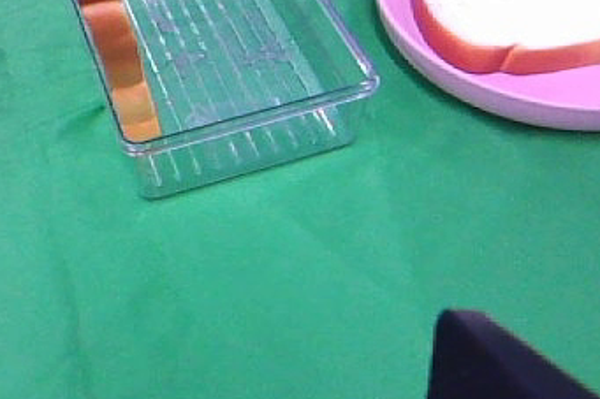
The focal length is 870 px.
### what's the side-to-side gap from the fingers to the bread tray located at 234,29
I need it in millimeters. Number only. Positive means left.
-35

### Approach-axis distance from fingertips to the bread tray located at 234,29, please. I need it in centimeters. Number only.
41.8

